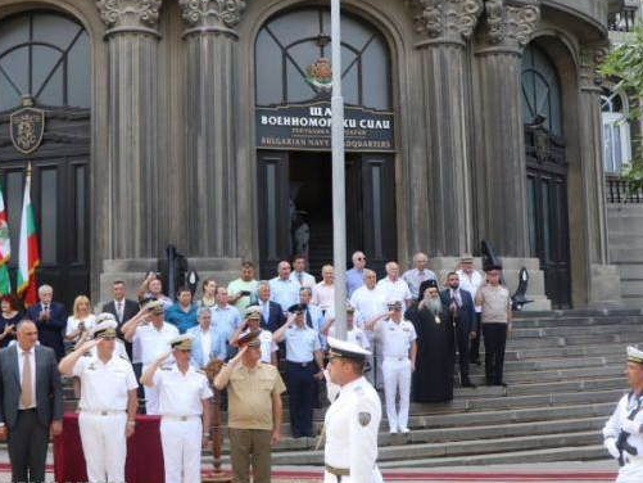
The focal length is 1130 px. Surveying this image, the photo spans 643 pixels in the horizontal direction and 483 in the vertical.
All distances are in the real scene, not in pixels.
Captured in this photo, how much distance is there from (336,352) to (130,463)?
4.73 metres

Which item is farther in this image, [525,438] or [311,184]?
[311,184]

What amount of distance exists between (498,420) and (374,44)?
894 centimetres

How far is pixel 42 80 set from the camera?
21.8m

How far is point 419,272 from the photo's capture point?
1815 centimetres

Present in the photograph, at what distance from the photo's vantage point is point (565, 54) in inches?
1005

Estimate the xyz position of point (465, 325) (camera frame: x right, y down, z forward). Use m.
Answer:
(2.17, 1.27, 17.13)

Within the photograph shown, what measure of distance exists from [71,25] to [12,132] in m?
2.37

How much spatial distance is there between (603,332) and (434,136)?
15.8 feet

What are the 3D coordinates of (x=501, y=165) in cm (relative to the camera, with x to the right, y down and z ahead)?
(353, -150, 2223)

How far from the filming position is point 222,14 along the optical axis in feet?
66.7

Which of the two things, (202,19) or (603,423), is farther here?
(202,19)

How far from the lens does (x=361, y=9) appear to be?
72.3 ft

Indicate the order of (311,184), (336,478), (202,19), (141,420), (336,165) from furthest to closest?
(311,184) → (202,19) → (336,165) → (141,420) → (336,478)

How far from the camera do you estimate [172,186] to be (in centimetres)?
2030

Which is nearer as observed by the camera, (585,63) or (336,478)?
(336,478)

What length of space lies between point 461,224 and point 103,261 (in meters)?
6.73

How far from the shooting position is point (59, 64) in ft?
70.9

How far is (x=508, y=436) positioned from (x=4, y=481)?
7142 mm

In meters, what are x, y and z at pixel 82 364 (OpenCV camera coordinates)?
(-2.41, 1.24, 11.37)

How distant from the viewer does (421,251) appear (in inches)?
848

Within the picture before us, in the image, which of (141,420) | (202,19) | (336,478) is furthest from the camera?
(202,19)

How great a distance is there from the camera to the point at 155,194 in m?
20.0
